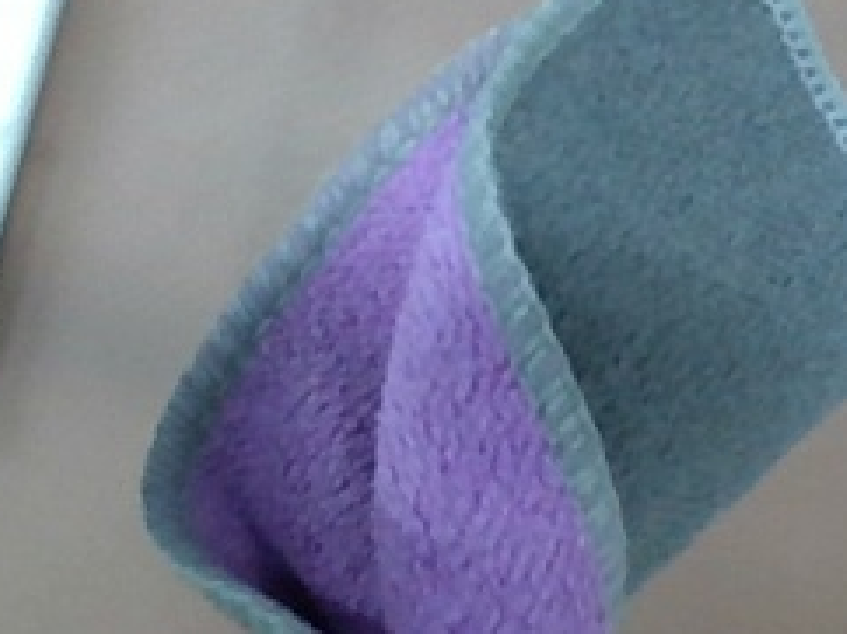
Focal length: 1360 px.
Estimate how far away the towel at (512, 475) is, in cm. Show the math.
True span ≈ 5.9 cm
Edge pixels: (215, 333), (676, 554)
Span in the image = √((676 − 215)² + (554 − 333)²) = 511 px
Distance = focal length × true span / span in the image = 1360 × 5.9 / 511 = 15.7 cm
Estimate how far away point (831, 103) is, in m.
0.148
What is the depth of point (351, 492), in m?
0.146
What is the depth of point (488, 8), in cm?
48.9
